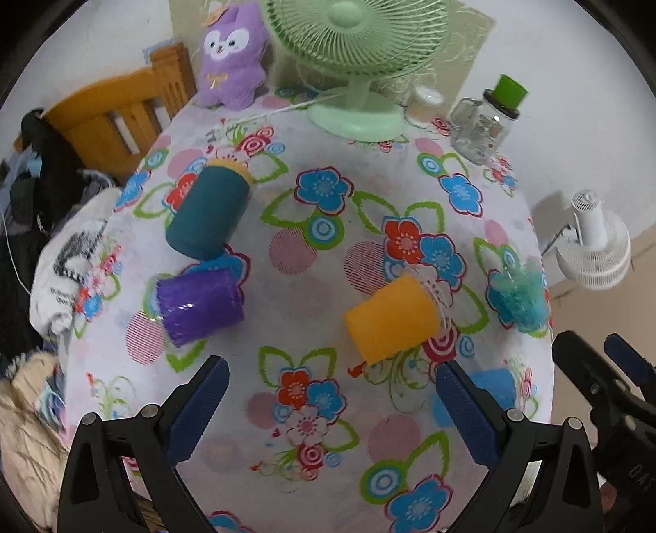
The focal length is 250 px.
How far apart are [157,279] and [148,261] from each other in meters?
0.031

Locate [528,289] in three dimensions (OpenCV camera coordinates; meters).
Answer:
(0.239, 0.004, 0.235)

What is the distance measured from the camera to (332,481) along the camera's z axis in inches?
7.87

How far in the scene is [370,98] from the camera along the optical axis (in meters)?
0.370

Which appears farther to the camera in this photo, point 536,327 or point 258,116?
point 258,116

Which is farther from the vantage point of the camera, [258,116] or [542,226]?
[542,226]

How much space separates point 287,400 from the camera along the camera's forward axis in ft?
0.738

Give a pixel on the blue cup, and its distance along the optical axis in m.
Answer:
(498, 388), 0.188 m

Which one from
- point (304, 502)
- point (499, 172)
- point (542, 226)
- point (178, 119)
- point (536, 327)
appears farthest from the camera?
point (542, 226)

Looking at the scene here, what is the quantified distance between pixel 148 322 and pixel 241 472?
0.629 feet

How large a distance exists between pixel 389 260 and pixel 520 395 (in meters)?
0.265

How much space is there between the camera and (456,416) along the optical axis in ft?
0.282

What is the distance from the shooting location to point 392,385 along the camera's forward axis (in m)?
0.241

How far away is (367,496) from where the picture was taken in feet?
0.642

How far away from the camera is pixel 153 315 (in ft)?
0.764

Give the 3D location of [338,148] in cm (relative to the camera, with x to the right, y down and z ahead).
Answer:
(1.3, -20.9, 34.2)

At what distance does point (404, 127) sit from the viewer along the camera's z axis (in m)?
0.381

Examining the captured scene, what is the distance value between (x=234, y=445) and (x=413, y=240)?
1.021ft
